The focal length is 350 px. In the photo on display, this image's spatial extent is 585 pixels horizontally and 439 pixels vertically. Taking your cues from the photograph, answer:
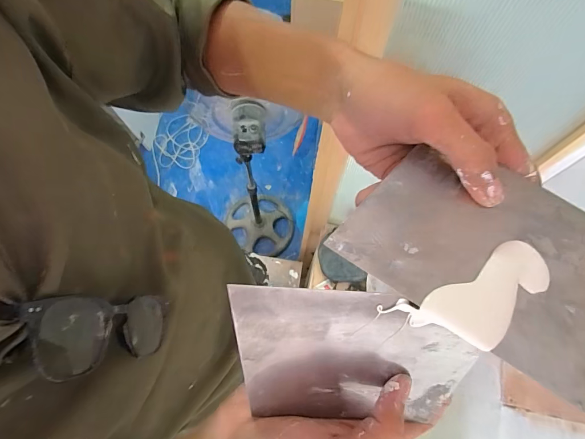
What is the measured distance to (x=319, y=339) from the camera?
0.585 feet

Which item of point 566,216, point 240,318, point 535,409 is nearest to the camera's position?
point 240,318

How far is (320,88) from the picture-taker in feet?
0.792

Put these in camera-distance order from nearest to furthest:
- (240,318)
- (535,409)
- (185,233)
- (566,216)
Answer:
(240,318), (566,216), (185,233), (535,409)

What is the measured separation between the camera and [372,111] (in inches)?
7.77

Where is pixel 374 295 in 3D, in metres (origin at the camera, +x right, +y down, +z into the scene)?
(0.039, 0.037, 0.166)

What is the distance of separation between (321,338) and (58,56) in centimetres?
23.2

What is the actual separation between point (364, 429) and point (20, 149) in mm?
229

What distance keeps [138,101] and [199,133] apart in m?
2.225

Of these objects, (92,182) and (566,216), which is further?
(92,182)

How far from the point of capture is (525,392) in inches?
25.00

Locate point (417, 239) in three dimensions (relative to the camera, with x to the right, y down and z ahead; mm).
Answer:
(64, 10, 179)

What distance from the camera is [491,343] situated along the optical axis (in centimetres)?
16.3

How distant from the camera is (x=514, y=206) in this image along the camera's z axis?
0.632ft

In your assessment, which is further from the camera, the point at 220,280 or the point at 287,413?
the point at 220,280

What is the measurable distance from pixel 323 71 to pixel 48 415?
0.845 feet

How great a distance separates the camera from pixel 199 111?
1306 mm

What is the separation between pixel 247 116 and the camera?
1194 millimetres

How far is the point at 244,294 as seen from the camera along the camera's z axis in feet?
0.523

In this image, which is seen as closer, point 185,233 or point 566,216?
point 566,216

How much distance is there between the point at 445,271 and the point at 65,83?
259mm

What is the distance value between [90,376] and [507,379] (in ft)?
2.540

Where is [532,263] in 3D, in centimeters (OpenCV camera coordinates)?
(12.5, 2.3, 18.2)
